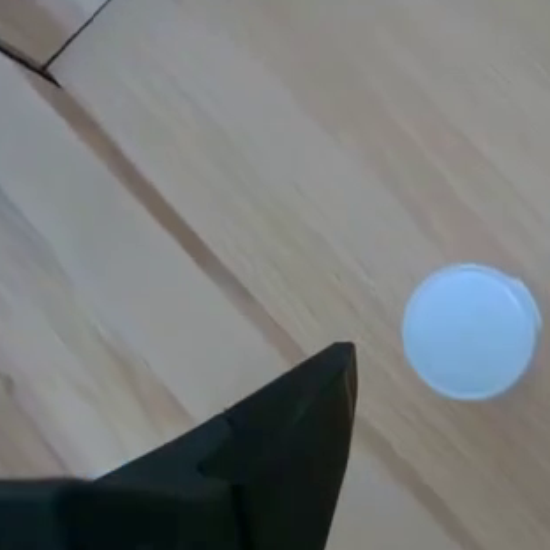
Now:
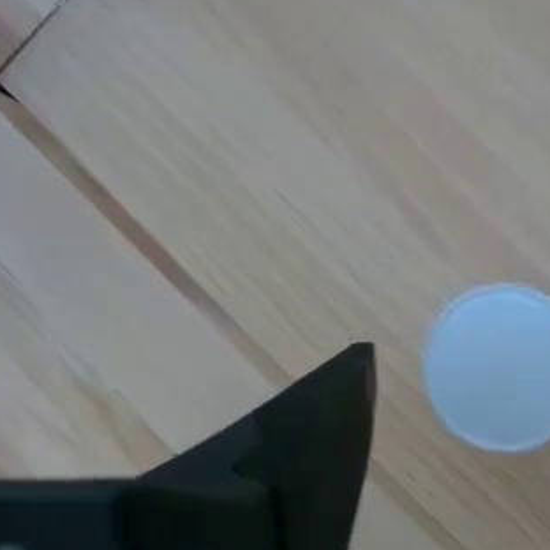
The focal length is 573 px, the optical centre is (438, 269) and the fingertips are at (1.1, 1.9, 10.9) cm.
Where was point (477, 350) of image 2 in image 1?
[446, 316]
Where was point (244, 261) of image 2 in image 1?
[259, 241]
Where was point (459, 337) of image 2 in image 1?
[432, 305]
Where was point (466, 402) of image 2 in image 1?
[436, 360]
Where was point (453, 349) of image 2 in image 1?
[428, 315]
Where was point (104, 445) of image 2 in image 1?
[127, 403]
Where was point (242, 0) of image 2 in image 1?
[266, 5]
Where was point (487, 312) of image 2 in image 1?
[455, 285]
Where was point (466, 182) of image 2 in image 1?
[454, 176]
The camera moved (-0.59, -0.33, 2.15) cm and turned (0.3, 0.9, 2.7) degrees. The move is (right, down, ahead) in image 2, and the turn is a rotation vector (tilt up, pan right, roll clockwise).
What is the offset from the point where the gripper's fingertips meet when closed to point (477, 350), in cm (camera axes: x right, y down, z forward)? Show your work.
Match in image 1: (446, 316)
Lens distortion: small
Corrected for the turn = (446, 316) rotated by (-0.3, -0.9, -2.7) degrees = (439, 319)
Shift in x = 439 - 477 = -38 px
Pixels from centre = 439 - 438 = 1 px
Depth = (focal length * move right - pixels from centre * move ahead) / shift = (573 * (-0.59) - 1 * 2.15) / (-38) = (-338.07 - 2.15) / (-38) = -340.22 / (-38) = 9.0 cm
Right of the camera = (x - centre x) * depth / focal length = (477 - 438) * 9.0 / 573 = 0.6 cm
Down from the camera = (y - centre y) * depth / focal length = (350 - 269) * 9.0 / 573 = 1.3 cm
Offset = (right, down, depth) - fingertips = (0.6, 1.3, 9.0) - (1.1, 1.9, 10.9) = (-0.5, -0.6, -1.9) cm
Between the fingers? maybe
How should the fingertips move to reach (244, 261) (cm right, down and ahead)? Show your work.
Match in image 1: (259, 241)
Lens distortion: small
Corrected for the turn = (259, 241) rotated by (-0.3, -0.9, -2.7) degrees = (248, 253)
Shift in y = 253 - 261 = -8 px, too small to triangulate
Estimated depth ≈ 16.8 cm
Right of the camera = (x - centre x) * depth / focal length = (244 - 438) * 16.8 / 573 = -5.7 cm
Down from the camera = (y - centre y) * depth / focal length = (261 - 269) * 16.8 / 573 = -0.2 cm
Offset = (right, down, depth) - fingertips = (-5.7, -0.2, 16.8) - (1.1, 1.9, 10.9) = (-6.8, -2.1, 5.9) cm
Between the fingers? no
